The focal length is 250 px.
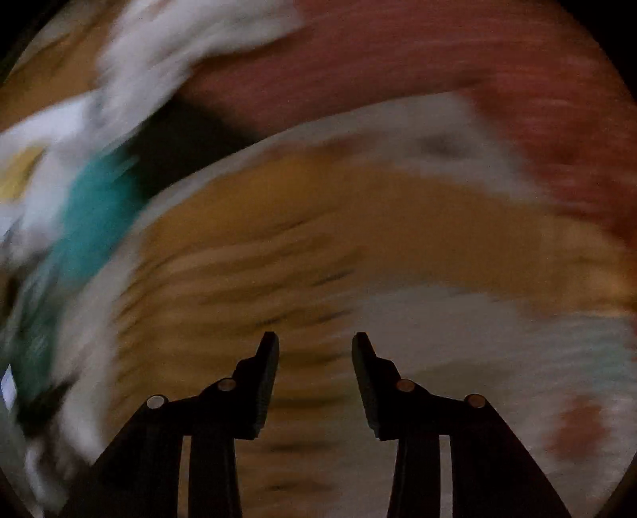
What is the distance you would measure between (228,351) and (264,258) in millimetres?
113

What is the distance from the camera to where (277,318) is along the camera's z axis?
244 millimetres

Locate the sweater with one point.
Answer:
(339,247)

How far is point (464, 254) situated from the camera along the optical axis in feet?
0.713

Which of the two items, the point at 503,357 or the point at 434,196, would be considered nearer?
the point at 503,357

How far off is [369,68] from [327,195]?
0.290 metres

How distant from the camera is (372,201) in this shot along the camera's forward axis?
0.265 meters

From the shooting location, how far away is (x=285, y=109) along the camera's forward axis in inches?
15.96

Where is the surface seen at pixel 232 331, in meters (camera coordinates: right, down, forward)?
(-0.088, 0.063, 0.251)

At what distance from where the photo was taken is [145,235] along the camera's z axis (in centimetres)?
44.3

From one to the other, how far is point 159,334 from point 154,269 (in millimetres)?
124

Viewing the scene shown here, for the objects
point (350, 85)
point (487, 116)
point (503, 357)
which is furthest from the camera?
point (350, 85)

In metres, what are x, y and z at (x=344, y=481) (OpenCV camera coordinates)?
(0.027, 0.184, 0.158)

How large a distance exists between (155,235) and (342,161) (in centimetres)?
35.3

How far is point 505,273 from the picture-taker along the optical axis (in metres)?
0.194

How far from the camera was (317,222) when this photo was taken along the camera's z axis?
0.893 ft

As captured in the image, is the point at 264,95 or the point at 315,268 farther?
the point at 264,95

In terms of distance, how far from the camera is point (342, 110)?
0.393 meters
